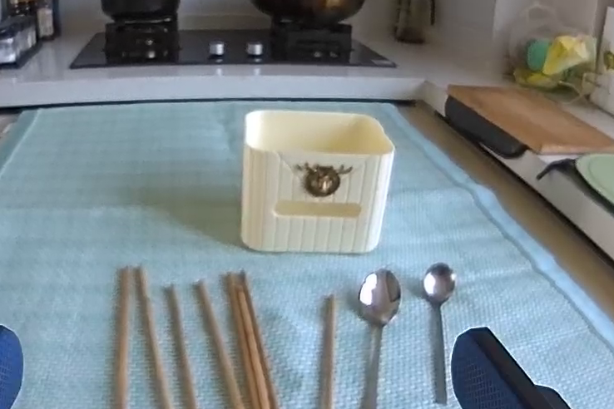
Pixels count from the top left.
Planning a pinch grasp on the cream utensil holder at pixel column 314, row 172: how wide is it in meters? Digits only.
0.156
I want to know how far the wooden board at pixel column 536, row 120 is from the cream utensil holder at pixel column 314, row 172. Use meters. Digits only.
0.534
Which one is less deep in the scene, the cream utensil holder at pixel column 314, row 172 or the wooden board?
cream utensil holder
